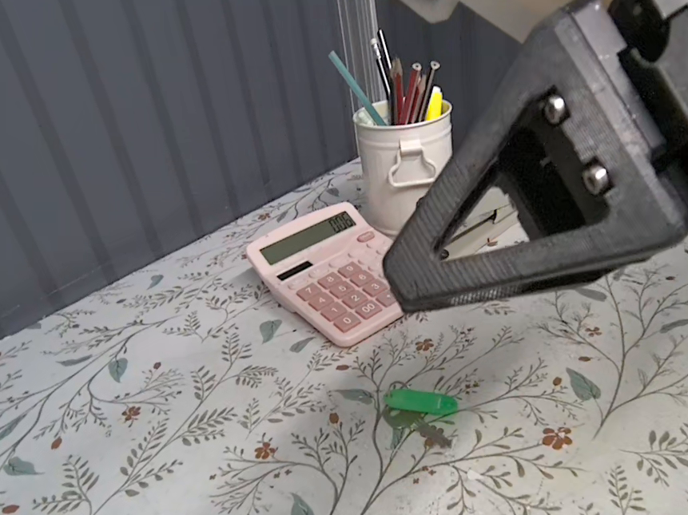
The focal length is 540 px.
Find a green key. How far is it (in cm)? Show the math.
Location: (423, 402)
Opposite edges: (386, 396), (458, 408)
Span in the image = sqrt((458 - 386)^2 + (408 - 396)^2) = 73 px
Real span ≈ 4.7 cm
Distance = focal length * real span / span in the image = 540 * 4.7 / 73 = 34.8 cm
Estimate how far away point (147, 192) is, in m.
0.579
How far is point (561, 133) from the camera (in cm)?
15.9
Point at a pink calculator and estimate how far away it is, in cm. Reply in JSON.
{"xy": [316, 259], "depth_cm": 48.2}
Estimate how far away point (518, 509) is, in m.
0.289
